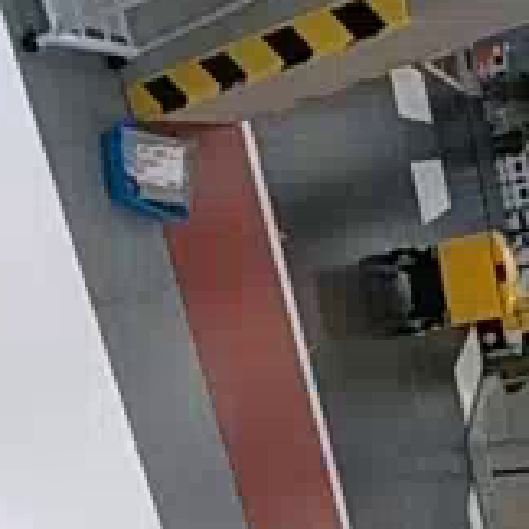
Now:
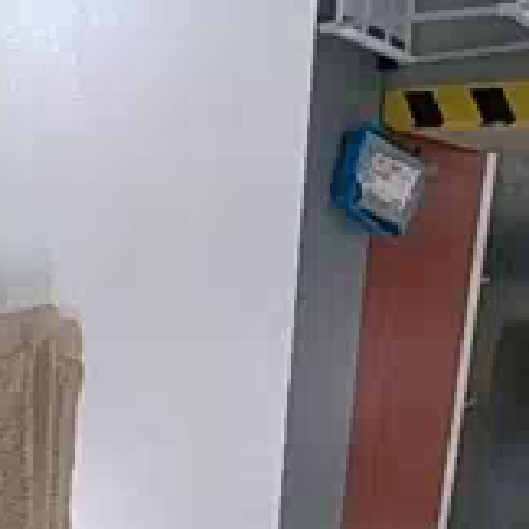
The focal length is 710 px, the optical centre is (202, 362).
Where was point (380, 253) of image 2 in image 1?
[176, 236]
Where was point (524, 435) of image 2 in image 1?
[370, 366]
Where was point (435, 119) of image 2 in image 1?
[180, 99]
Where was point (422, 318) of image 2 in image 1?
[240, 287]
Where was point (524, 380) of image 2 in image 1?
[350, 317]
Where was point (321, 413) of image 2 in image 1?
[180, 403]
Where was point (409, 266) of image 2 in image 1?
[209, 243]
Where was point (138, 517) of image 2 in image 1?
out of view
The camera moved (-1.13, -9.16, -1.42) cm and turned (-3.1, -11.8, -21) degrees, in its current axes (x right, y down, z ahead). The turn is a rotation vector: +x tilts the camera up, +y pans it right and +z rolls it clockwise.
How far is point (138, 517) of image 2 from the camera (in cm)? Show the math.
Same point in image 1: out of view, so can't triangulate
Estimated depth ≈ 35.2 cm
